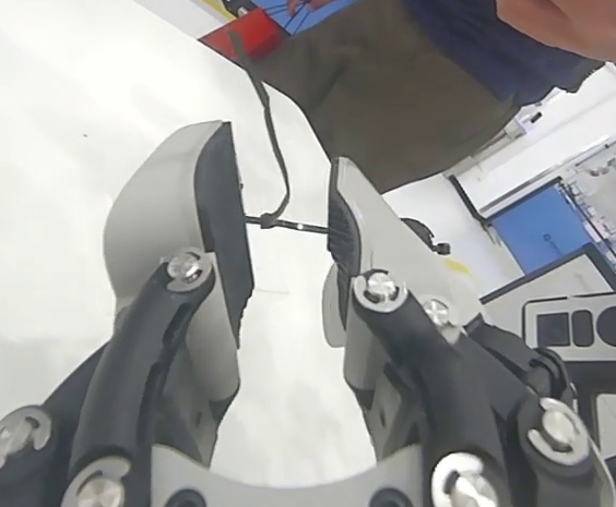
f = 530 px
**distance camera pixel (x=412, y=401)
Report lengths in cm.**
Roughly 8.1 cm.

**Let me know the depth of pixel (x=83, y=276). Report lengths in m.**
I'd say 0.273 m.

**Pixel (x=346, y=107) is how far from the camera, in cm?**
Pixel (x=346, y=107) sits about 76.1 cm away.

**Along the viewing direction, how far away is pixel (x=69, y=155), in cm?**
Roughly 30.2 cm.

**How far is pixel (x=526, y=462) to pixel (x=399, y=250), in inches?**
The distance is about 1.7 in.

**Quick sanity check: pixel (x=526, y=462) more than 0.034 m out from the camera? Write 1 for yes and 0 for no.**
1

